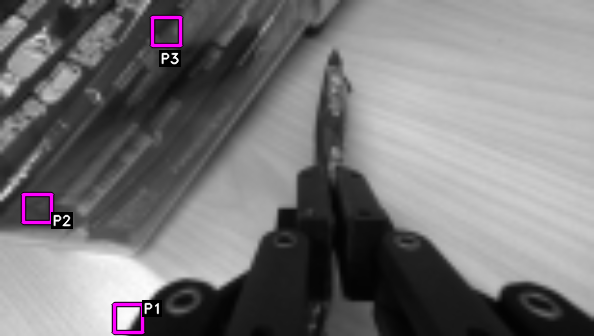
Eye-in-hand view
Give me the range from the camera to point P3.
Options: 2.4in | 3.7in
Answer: 3.7in
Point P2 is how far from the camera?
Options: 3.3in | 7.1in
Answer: 3.3in
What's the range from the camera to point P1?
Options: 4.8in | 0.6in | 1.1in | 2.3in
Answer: 4.8in
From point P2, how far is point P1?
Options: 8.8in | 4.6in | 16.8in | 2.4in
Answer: 2.4in
